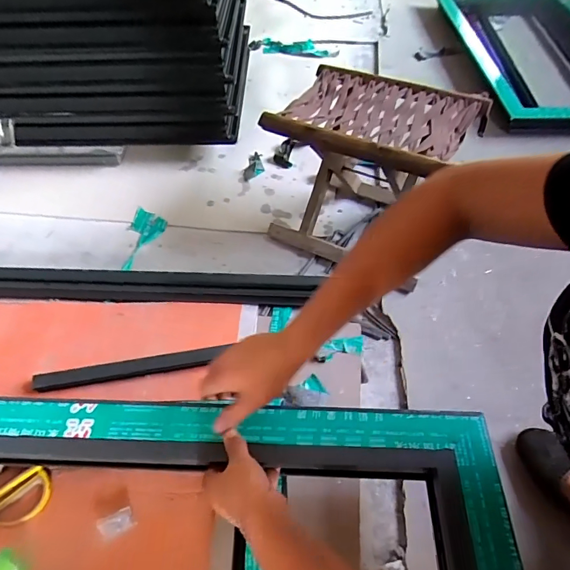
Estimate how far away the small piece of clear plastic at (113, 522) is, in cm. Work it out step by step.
Edge pixels: (97, 529), (132, 511)
Physical size ≈ 5.1 cm
Size in pixels = sqrt((132 - 97)^2 + (529 - 511)^2) = 39 px
Focal length ≈ 430 px
Distance from the camera = focal length * physical size / size in pixels = 430 * 5.1 / 39 = 56.2 cm
